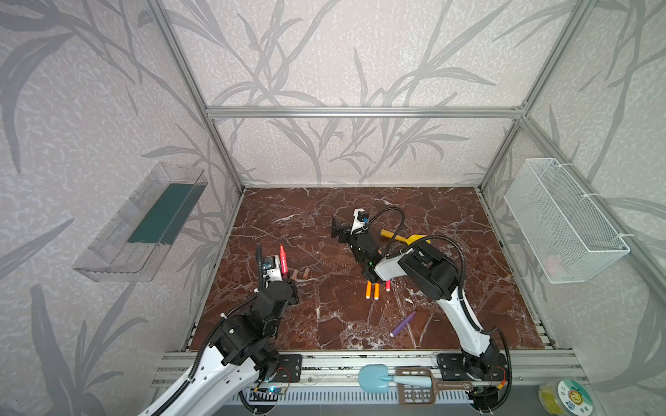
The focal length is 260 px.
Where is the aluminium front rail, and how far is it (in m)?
(314, 366), 0.762 m
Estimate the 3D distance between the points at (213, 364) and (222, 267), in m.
0.541
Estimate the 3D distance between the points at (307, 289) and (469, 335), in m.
0.530
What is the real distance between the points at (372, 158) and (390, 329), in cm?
70.7
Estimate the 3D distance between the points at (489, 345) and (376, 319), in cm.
33.3
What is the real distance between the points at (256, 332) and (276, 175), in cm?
83.8
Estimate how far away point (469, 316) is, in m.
0.625
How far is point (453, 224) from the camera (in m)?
1.099
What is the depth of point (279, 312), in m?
0.560
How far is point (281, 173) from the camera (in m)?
1.223
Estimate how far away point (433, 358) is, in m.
0.790
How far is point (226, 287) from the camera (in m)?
0.918
